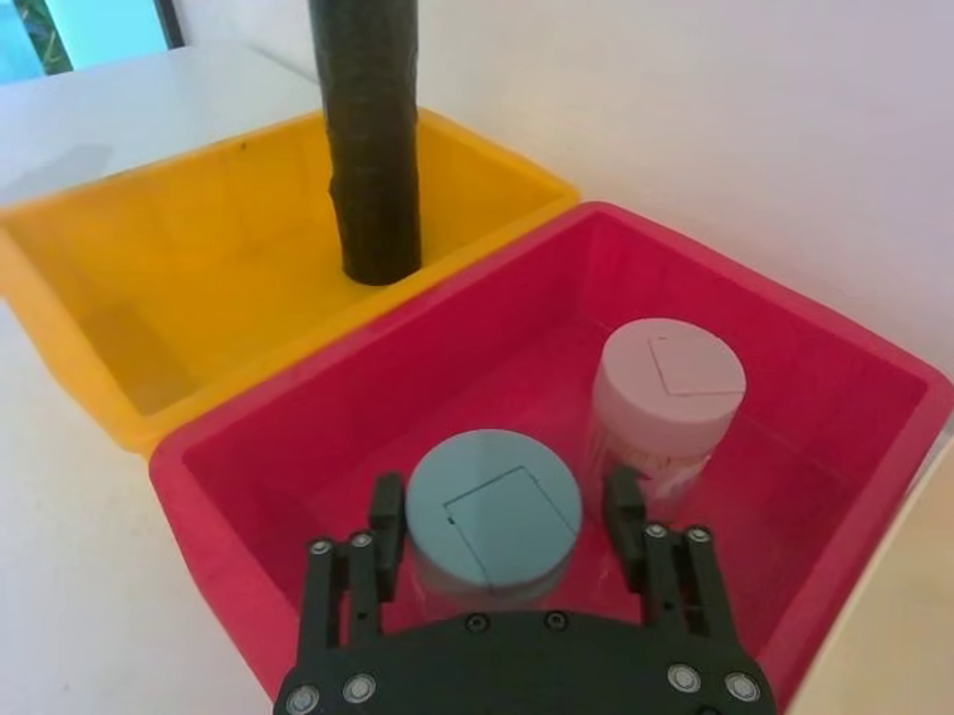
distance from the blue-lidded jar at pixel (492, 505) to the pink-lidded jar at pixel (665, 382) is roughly 3.1 inches
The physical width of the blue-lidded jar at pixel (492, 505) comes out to 2.0 inches.
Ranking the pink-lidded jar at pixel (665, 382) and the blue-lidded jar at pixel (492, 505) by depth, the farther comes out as the pink-lidded jar.
